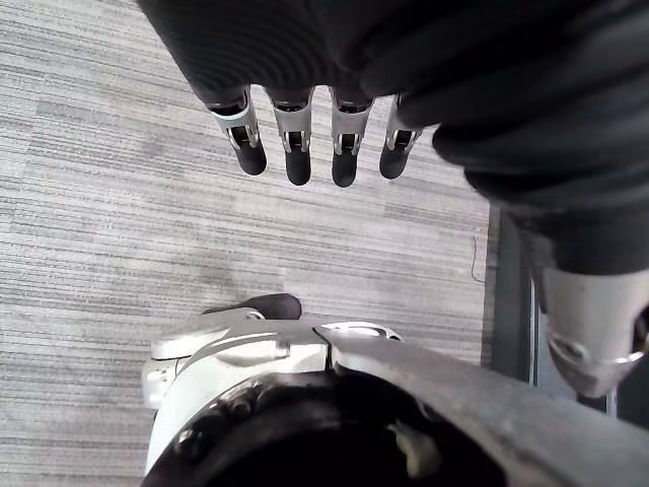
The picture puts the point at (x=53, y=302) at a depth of 492 millimetres.
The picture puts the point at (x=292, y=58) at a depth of 74 millimetres.
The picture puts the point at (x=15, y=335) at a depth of 475 millimetres.
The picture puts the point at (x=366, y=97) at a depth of 111 millimetres.
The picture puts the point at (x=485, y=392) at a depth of 77 millimetres.
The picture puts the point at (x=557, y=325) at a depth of 87 millimetres.
